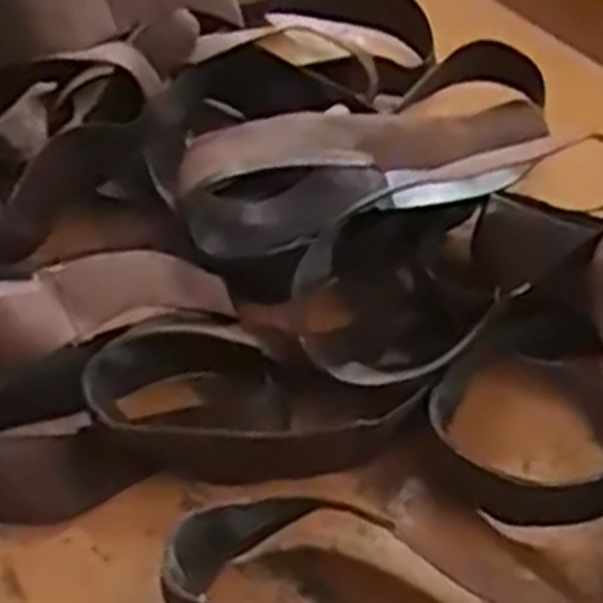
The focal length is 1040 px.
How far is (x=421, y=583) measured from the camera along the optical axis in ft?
2.155

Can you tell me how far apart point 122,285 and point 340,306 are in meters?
0.160

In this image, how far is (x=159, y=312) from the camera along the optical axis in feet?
2.364

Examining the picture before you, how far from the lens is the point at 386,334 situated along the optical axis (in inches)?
29.61

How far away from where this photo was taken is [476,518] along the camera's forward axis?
680 mm

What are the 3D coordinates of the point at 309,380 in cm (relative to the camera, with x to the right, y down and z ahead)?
(0.6, 5.3, 69.9)

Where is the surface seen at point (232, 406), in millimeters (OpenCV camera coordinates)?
(-46, 72, 709)

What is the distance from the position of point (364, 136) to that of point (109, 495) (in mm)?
301

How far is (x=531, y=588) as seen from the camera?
65.1 cm

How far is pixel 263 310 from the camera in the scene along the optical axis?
2.509 ft

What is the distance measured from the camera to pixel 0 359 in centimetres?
66.6

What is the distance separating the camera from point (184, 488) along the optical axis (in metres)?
0.698

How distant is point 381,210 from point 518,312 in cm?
12.1

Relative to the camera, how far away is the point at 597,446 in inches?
27.70

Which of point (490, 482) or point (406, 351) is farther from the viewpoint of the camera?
point (406, 351)

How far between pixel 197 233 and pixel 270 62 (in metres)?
0.166

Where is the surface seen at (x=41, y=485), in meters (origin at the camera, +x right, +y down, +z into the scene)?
(-0.167, 0.121, 0.693)

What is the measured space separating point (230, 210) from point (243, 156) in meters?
0.058

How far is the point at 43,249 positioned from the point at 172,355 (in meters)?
0.149
